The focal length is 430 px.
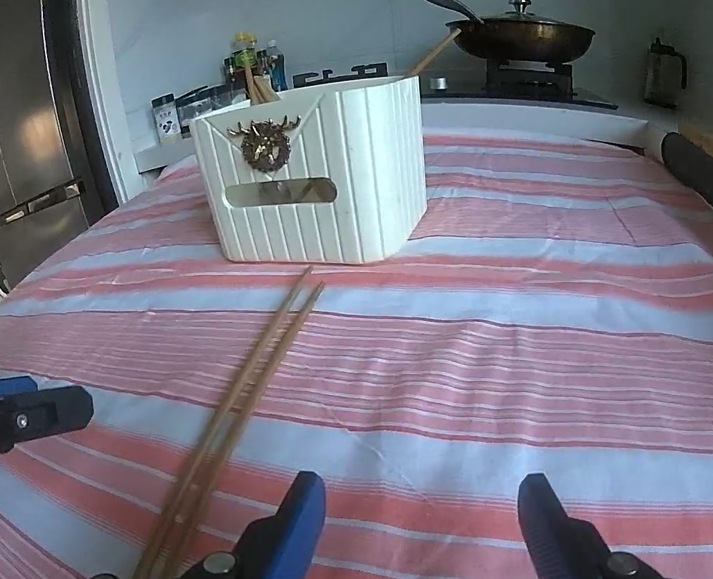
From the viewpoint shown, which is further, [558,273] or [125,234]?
[125,234]

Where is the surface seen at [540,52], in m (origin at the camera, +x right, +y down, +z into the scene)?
(0.342, -0.501, 0.711)

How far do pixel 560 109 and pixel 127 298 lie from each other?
636 millimetres

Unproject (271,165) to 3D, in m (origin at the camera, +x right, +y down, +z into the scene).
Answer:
(-0.061, -0.088, 0.286)

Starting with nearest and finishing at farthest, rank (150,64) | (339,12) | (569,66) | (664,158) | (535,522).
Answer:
(535,522), (664,158), (569,66), (150,64), (339,12)

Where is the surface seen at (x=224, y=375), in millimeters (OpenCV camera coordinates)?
(-74, 45, 226)

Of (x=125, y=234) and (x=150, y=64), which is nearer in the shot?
(x=125, y=234)

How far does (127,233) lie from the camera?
505mm

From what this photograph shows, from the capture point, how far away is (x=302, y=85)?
0.946 meters

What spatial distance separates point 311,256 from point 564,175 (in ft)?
1.023

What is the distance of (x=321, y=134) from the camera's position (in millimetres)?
264

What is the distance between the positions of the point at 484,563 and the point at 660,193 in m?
0.429

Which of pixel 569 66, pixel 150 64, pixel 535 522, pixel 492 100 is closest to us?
pixel 535 522

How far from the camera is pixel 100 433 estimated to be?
0.201m

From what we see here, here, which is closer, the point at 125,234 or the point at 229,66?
the point at 125,234

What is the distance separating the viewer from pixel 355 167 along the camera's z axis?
0.271m

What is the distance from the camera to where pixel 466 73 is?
3.612 feet

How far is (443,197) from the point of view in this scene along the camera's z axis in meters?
0.398

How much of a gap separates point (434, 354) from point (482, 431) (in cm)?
5.5

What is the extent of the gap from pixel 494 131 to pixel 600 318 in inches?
19.08

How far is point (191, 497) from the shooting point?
0.519 ft

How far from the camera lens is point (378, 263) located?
304 mm

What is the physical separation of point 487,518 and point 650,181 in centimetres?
45.2
